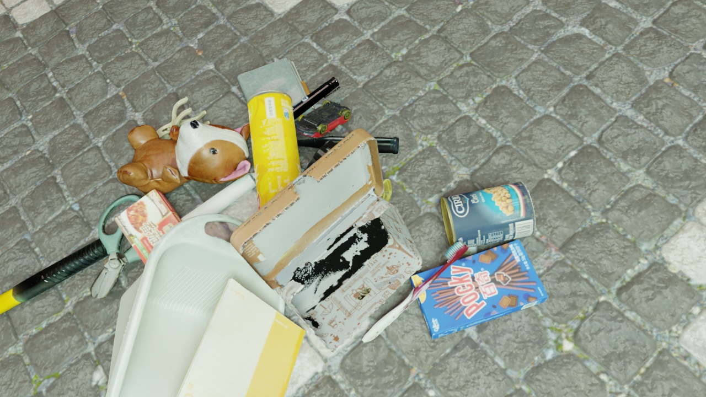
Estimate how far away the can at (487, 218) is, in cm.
68.6
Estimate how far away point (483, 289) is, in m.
0.654
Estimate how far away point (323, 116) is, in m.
0.797
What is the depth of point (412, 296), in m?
0.651
